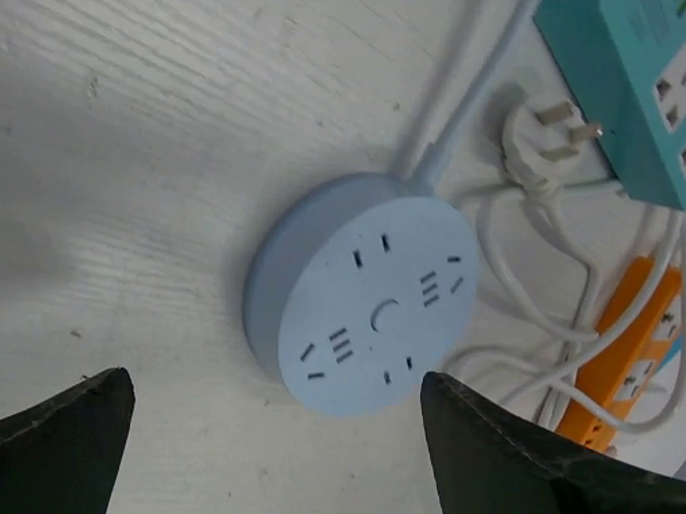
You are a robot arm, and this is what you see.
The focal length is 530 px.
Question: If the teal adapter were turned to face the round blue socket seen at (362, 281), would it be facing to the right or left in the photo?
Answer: left

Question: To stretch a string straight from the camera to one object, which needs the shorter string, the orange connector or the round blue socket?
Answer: the round blue socket

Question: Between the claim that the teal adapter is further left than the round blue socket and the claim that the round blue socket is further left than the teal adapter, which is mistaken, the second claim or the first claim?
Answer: the first claim

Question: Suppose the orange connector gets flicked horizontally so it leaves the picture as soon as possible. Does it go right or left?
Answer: right

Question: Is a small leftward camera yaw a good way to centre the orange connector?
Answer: no

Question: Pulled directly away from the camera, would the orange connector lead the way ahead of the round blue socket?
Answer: yes

